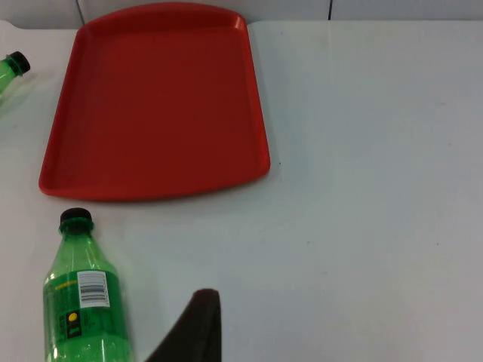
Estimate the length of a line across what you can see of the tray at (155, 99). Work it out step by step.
Physical span ≈ 26.0 cm
Edges: (56, 114), (257, 89)
Span in pixels = √((257 - 56)² + (114 - 89)²) = 203 px
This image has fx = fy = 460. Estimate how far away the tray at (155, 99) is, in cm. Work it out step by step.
Depth = focal length × physical span / span in pixels = 460 × 26.0 / 203 = 58.9 cm
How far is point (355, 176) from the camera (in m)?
0.516
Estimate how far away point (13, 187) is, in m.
0.524
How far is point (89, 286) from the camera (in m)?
0.382
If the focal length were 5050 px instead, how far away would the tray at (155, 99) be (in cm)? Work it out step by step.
Depth = focal length × physical span / span in pixels = 5050 × 26.0 / 203 = 646.8 cm
